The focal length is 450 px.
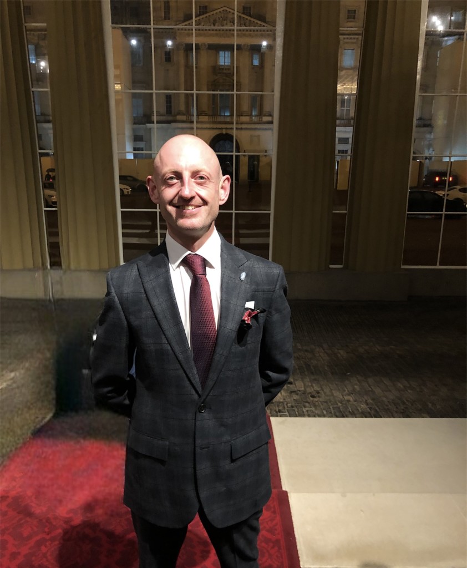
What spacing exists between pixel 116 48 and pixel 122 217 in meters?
11.3

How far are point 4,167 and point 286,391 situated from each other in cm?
493

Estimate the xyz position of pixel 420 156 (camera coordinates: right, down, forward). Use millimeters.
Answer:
(2700, -1849, 6438)

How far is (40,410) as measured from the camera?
130 inches

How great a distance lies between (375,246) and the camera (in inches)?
248

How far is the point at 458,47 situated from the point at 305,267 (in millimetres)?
3707

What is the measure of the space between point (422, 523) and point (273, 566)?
89 cm

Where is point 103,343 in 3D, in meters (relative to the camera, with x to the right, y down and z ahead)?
(-0.39, 0.18, 1.34)

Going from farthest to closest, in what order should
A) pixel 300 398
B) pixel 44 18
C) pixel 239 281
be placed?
pixel 44 18 > pixel 300 398 > pixel 239 281

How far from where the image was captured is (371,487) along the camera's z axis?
2.62m

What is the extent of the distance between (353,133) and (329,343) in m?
3.02

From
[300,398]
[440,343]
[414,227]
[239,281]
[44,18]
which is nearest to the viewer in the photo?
[239,281]

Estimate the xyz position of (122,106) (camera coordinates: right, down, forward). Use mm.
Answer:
(-1553, -2475, 6215)

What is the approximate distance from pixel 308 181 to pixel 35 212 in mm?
3896

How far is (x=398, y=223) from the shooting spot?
20.4 ft

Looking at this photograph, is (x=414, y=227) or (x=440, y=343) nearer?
(x=440, y=343)

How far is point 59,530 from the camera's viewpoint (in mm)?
2170

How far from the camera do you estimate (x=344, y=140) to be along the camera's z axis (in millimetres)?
6293

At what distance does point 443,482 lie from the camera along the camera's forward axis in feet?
8.77

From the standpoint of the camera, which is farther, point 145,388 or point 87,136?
point 87,136

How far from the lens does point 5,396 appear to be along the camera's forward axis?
11.6ft

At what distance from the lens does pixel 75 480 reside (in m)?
2.53

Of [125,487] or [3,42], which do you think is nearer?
[125,487]
